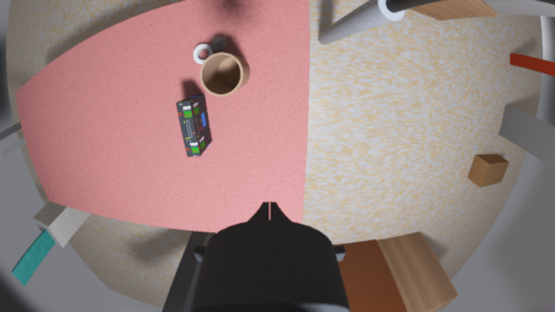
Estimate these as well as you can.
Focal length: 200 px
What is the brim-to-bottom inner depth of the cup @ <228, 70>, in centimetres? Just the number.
11
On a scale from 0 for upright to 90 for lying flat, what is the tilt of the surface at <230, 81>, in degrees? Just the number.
90
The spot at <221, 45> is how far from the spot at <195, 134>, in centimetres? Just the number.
22
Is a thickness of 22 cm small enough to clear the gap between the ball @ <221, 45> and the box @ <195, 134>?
No.
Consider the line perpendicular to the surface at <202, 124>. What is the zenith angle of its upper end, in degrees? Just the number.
90
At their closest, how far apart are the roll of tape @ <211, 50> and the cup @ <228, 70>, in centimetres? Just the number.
2
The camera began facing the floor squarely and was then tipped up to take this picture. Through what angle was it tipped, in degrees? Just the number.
25
